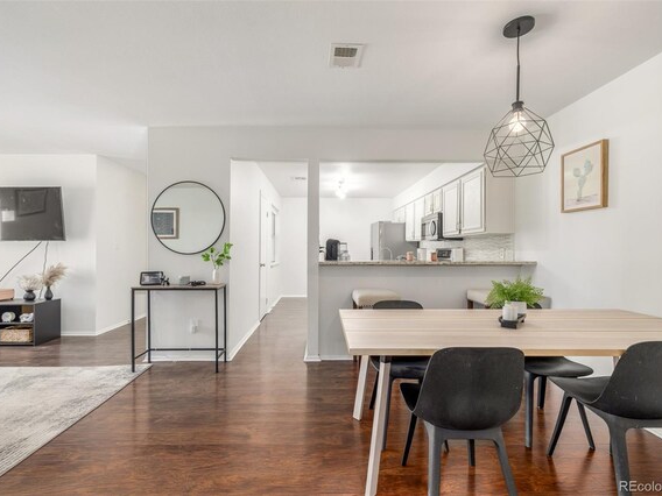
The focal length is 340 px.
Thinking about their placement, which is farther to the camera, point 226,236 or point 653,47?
point 226,236

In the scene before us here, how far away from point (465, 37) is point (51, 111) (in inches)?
140

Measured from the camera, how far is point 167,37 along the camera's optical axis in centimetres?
202

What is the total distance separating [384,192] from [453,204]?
324 centimetres

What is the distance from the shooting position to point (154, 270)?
354 cm

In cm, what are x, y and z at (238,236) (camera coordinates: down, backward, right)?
(-13, -403, -112)

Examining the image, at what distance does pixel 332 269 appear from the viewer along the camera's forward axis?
3.66 metres

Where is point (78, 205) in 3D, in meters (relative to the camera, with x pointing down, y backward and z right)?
(-0.58, -4.51, -3.44)

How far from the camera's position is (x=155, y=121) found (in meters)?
3.36

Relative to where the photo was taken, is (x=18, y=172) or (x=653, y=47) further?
(x=18, y=172)

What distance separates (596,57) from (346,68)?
1639 millimetres

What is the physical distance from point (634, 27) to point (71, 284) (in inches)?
240

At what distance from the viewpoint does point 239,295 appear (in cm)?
409

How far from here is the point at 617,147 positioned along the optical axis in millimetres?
2564

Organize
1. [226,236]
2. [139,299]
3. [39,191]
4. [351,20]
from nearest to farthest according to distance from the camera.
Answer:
[351,20] → [226,236] → [39,191] → [139,299]

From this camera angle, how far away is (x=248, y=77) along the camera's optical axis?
98.3 inches

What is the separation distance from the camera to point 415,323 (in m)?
2.03

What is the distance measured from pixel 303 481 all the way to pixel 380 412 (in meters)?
0.59

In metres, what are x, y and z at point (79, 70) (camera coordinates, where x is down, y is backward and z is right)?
(-1.27, -2.37, -1.80)

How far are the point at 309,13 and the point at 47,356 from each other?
430cm

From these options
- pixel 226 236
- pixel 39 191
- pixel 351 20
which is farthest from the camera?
pixel 39 191

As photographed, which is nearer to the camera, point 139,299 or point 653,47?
point 653,47

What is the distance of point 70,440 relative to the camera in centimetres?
208
